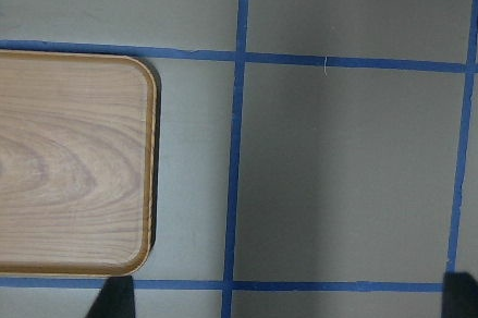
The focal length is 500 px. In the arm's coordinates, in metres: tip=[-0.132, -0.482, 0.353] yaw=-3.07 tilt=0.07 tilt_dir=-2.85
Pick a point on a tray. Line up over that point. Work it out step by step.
Tray: at (26, 149)
Going straight down, the gripper lands at: (232, 130)
Error right in the image ≈ -0.205 m
Error up in the image ≈ -0.013 m
Image right, in the arm's axes = (cos(yaw), sin(yaw)) = (cos(-3.07), sin(-3.07)) = (-0.997, -0.072)
Image up, in the arm's axes = (-sin(yaw), cos(yaw)) = (0.072, -0.997)
Move = error right × image right + error up × image up = -0.205 × (-0.997, -0.072) + (-0.013) × (0.072, -0.997) = (0.203, 0.028) m
Target = tip + move = (-0.132, -0.482) + (0.203, 0.028) = (0.071, -0.454) m
Length of the move = √(0.203² + 0.028²) = 0.205 m
Lined up already (within 0.02 m)? 0.205 ≥ 0.02, so no
